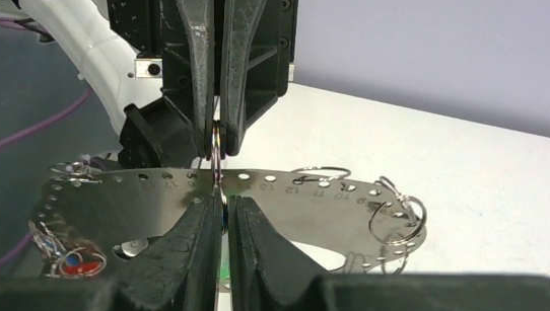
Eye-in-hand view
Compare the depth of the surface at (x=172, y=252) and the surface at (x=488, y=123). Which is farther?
The surface at (x=488, y=123).
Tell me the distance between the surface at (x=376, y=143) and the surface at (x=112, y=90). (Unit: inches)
16.1 inches.
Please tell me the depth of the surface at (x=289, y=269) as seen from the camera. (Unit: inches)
3.3 inches.
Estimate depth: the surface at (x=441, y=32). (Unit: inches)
26.4 inches.
